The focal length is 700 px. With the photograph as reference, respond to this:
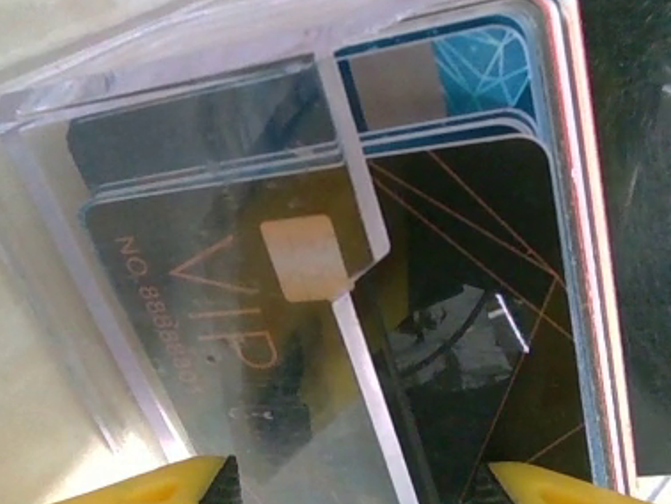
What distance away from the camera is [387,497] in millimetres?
92

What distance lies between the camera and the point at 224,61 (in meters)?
0.072

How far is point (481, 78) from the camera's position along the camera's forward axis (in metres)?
0.067

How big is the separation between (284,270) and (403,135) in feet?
0.068

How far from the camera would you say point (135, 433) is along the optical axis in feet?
0.341

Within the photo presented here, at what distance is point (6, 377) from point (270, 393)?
0.034m

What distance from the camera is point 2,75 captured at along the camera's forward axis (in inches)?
3.36

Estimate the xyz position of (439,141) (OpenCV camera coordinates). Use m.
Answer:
(0.010, -0.011, 0.069)

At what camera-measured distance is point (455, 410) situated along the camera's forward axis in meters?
0.084

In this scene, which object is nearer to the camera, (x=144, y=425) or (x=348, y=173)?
(x=348, y=173)

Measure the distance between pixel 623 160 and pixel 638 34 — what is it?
0.016 metres

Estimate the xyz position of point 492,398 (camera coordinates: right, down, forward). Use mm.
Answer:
(18, 17, 82)

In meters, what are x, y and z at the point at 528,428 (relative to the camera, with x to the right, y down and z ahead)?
(0.023, 0.021, 0.083)

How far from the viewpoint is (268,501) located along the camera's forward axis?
3.95 inches

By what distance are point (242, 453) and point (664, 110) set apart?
2.85 inches

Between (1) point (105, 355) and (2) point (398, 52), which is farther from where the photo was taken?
(1) point (105, 355)

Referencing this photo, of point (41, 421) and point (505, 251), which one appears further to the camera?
point (41, 421)

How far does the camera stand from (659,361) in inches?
4.14

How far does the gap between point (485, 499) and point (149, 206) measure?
5.5 centimetres

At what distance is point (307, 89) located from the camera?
2.72 inches

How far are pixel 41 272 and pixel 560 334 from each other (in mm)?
65
